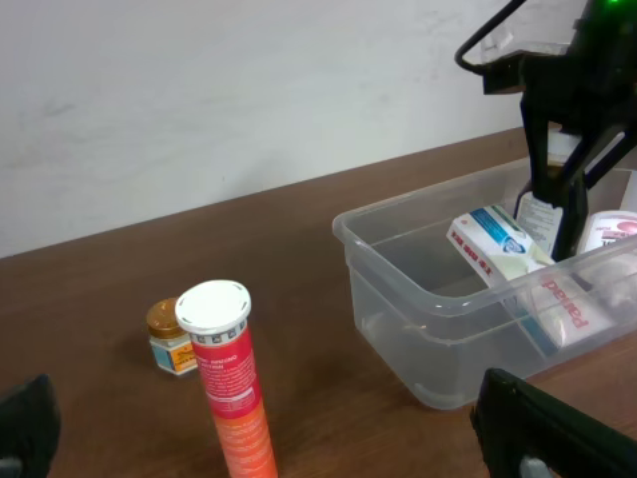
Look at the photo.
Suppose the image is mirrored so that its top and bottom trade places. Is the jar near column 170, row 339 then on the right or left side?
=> left
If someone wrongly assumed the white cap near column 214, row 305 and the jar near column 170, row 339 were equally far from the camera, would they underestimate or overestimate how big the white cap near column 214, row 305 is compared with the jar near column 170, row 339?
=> overestimate
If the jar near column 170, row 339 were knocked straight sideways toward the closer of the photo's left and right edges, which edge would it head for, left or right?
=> left
